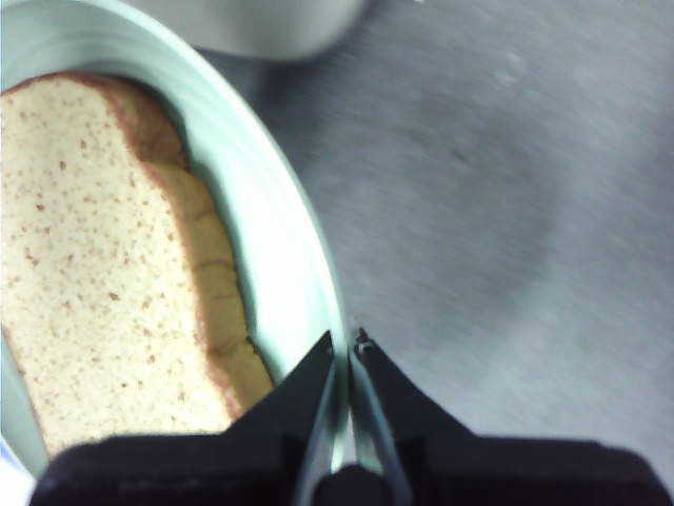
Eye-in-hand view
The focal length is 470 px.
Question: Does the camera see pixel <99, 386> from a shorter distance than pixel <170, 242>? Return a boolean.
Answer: false

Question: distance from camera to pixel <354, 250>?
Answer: 28.1 centimeters

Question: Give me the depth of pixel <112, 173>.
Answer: 16.2 centimeters

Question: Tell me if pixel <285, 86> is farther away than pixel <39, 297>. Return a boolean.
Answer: true

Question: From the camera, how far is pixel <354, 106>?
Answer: 29.2 centimeters

